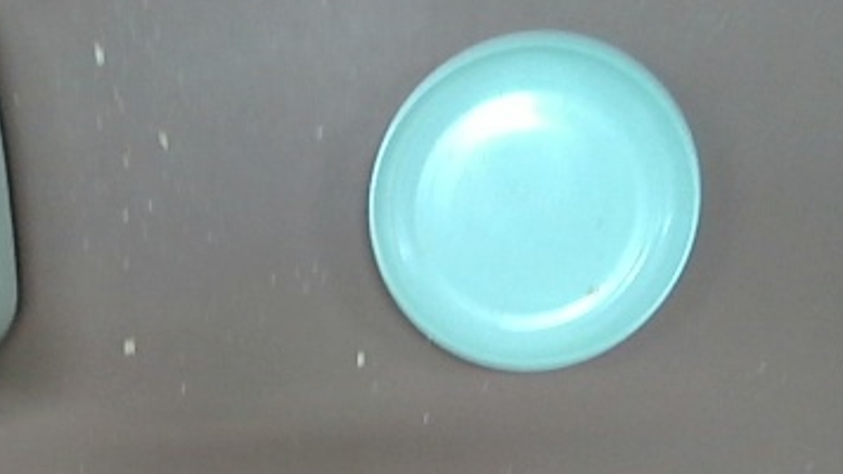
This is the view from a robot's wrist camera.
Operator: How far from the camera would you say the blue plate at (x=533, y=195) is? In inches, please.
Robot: 22.4 inches.
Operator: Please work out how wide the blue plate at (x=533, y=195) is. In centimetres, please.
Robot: 19.7 centimetres.
